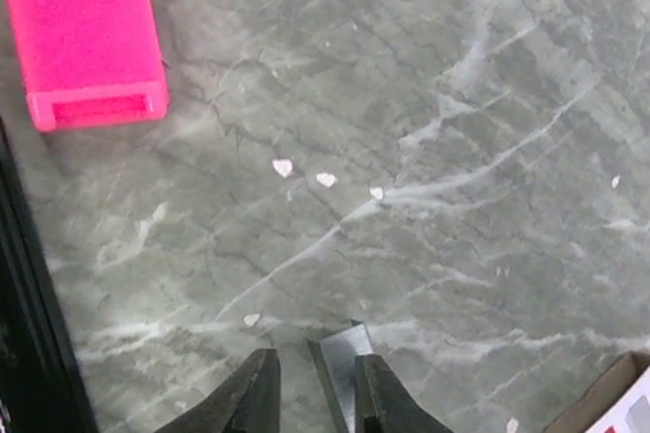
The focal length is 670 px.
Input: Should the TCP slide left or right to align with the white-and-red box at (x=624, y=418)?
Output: Right.
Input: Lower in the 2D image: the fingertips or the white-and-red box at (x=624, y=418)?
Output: The white-and-red box at (x=624, y=418).
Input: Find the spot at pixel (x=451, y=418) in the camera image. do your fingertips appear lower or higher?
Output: Higher.
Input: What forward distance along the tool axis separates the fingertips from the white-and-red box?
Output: 7 mm.
